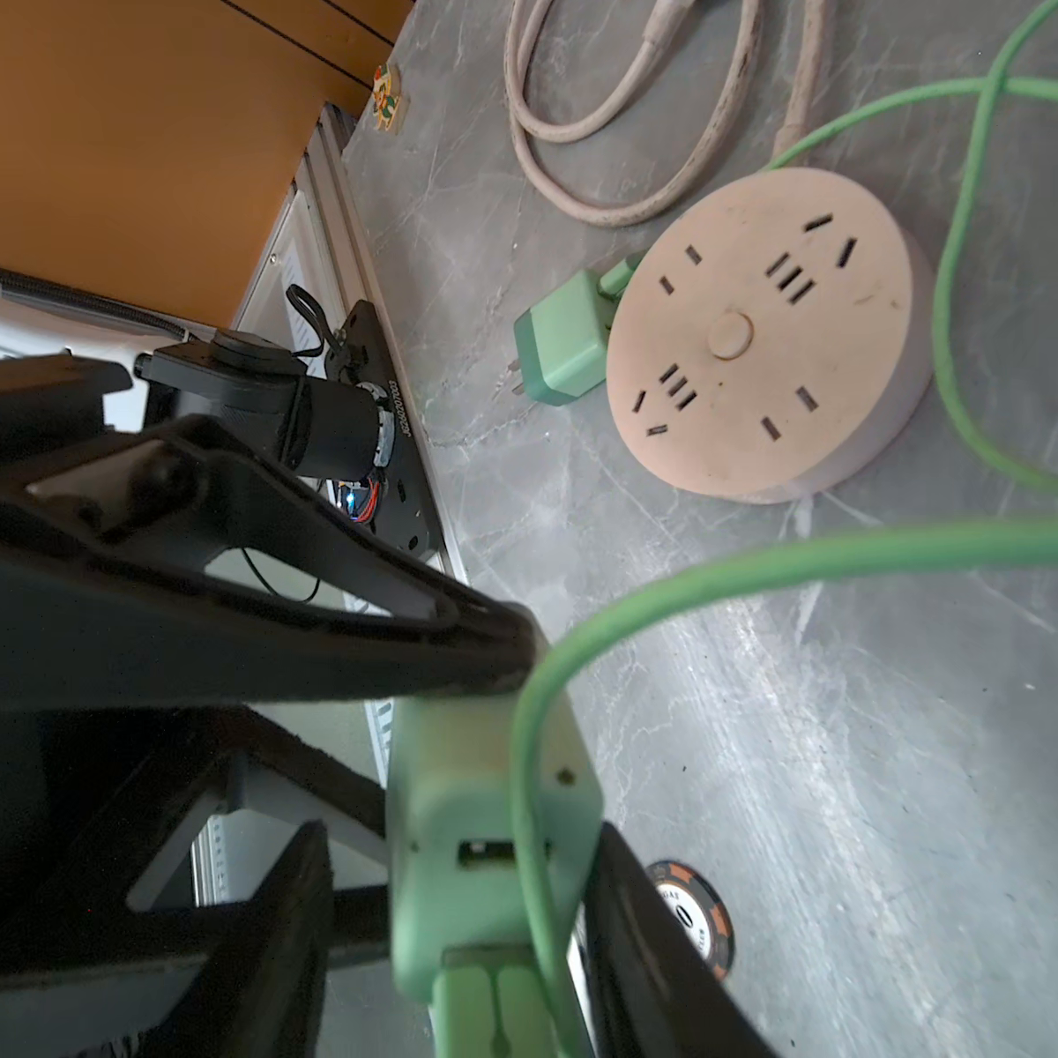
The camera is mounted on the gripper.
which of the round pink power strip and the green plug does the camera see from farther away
The round pink power strip.
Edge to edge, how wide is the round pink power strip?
~0.100 metres.
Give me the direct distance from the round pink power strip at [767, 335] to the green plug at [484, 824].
~0.174 metres.
